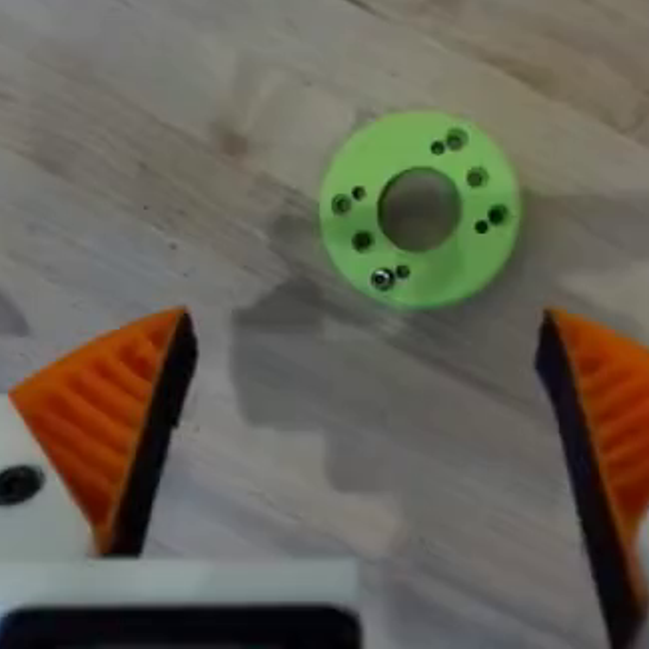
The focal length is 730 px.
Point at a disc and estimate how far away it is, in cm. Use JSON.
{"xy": [418, 208], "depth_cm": 34.1}
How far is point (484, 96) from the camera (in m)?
0.34
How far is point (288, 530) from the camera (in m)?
0.36
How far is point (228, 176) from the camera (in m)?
0.35
